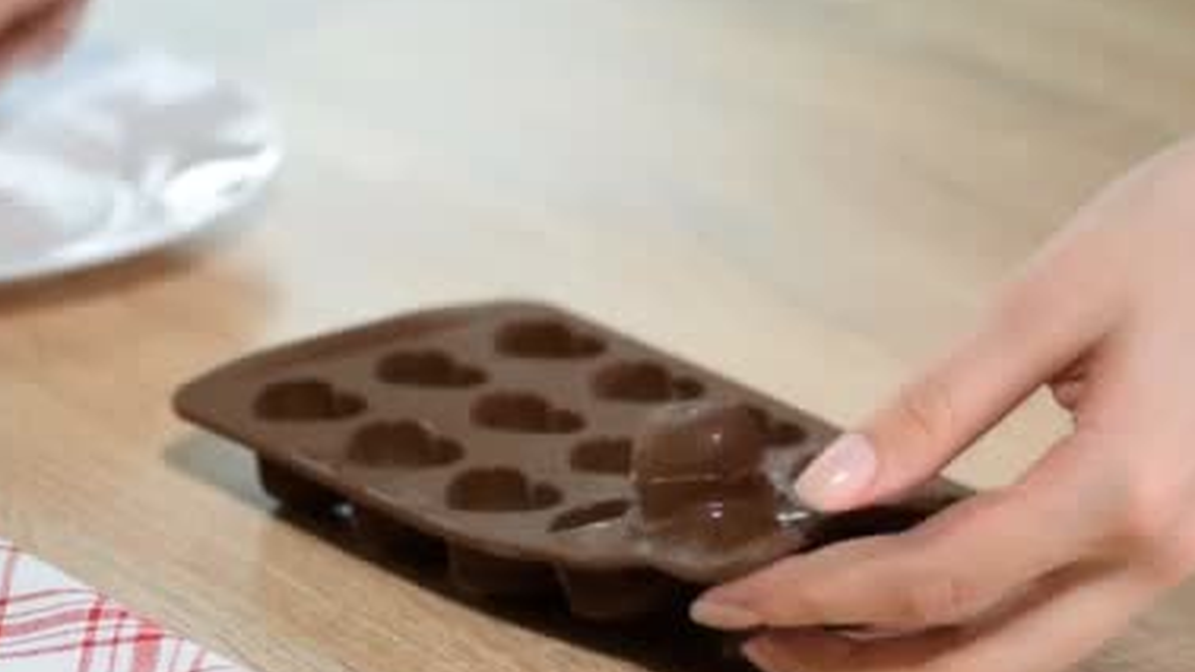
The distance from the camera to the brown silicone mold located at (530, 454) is 101.3 cm.
